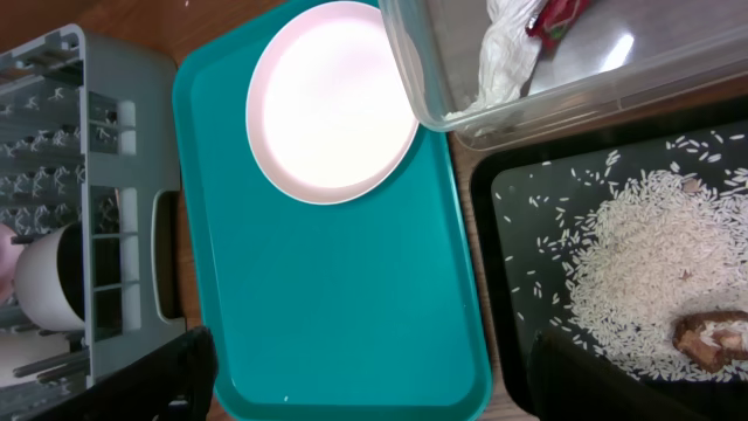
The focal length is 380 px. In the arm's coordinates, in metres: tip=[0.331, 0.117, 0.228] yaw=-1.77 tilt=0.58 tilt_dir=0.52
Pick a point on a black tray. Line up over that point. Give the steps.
Black tray: pixel (710, 398)
Going straight down, the gripper lands at: (484, 253)
Gap right in the picture ≈ 0.143 m
Gap up in the picture ≈ -0.086 m
Picture right, in the arm's axes = (cos(yaw), sin(yaw)) = (cos(-1.77), sin(-1.77)) = (-0.198, -0.980)
Picture up, in the arm's axes = (-sin(yaw), cos(yaw)) = (0.980, -0.198)
Move = gap right × picture right + gap up × picture up = 0.143 × (-0.198, -0.980) + (-0.086) × (0.980, -0.198) = (-0.113, -0.123) m
New position = tip + move = (0.331, 0.117) + (-0.113, -0.123) = (0.218, -0.006) m
Distance to move = √((-0.113)² + (-0.123)²) = 0.167 m
Lined up before moving (within 0.02 m)? 0.167 ≥ 0.02, so no
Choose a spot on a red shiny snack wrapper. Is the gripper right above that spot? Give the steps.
Red shiny snack wrapper: pixel (554, 25)
Going straight down, the gripper lands at: (484, 253)
Gap right in the picture ≈ 0.049 m
Gap up in the picture ≈ 0.165 m
Picture right, in the arm's axes = (cos(yaw), sin(yaw)) = (cos(-1.77), sin(-1.77)) = (-0.198, -0.980)
Picture up, in the arm's axes = (-sin(yaw), cos(yaw)) = (0.980, -0.198)
Move = gap right × picture right + gap up × picture up = 0.049 × (-0.198, -0.980) + 0.165 × (0.980, -0.198) = (0.152, -0.081) m
New position = tip + move = (0.331, 0.117) + (0.152, -0.081) = (0.483, 0.036) m
Distance to move = √(0.152² + (-0.081)²) = 0.172 m
Lined up (within 0.02 m)? 0.172 ≥ 0.02, so no
